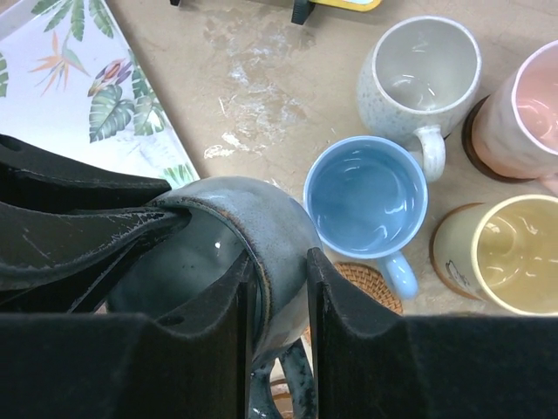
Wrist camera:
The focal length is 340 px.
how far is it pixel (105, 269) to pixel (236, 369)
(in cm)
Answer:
7.1 cm.
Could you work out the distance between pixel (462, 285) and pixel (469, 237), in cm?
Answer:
5.5 cm.
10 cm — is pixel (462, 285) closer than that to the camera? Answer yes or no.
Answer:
No.
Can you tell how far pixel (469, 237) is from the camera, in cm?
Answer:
23.5 cm.
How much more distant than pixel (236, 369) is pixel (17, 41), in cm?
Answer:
32.8 cm.
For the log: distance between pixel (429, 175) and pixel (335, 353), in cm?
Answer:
22.6 cm.
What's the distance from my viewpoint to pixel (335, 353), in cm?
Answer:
6.8 cm.
